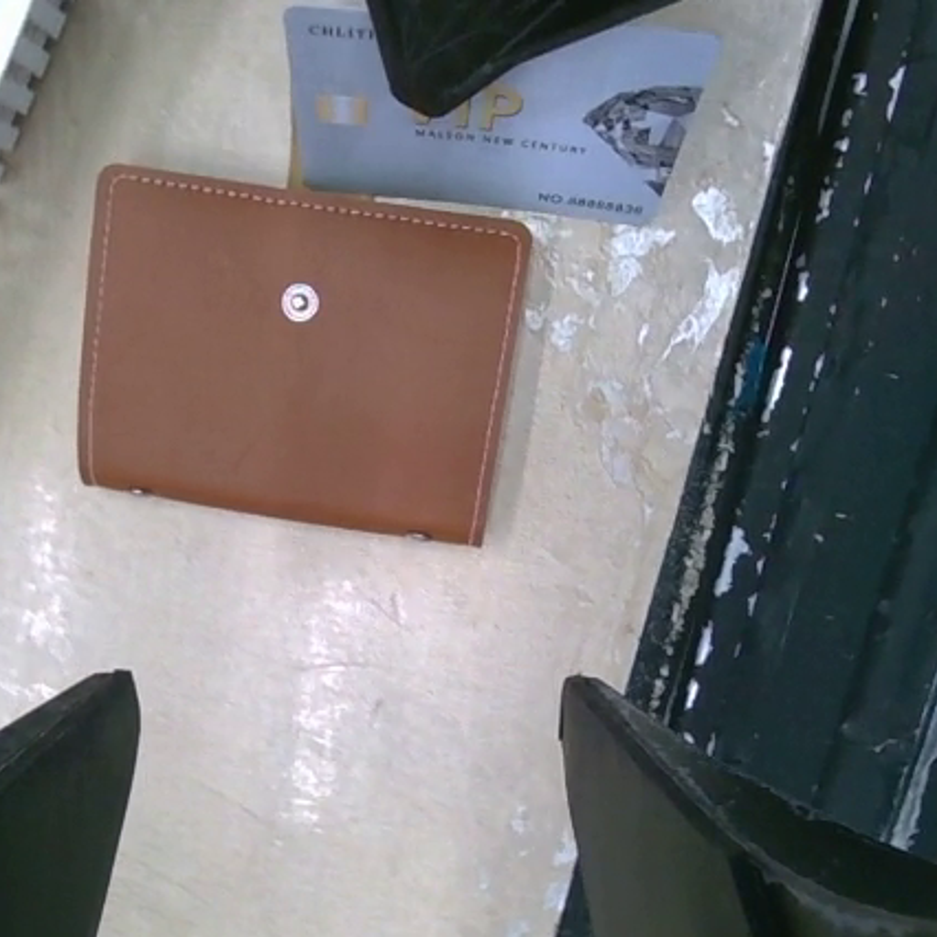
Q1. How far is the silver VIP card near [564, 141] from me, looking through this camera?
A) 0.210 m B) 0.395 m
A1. A

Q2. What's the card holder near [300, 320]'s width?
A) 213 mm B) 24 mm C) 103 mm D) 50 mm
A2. C

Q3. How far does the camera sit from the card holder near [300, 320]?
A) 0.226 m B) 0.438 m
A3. A

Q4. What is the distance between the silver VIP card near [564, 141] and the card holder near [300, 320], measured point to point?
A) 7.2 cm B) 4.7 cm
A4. A

